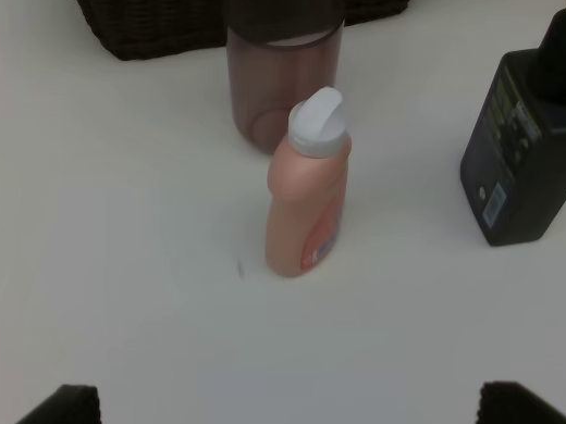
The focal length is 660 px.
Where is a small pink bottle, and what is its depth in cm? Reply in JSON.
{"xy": [306, 181], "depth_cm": 31.8}
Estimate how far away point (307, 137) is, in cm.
30.7
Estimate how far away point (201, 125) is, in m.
0.462
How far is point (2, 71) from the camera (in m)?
0.477
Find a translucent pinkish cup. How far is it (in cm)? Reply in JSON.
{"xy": [284, 22], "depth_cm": 36.6}
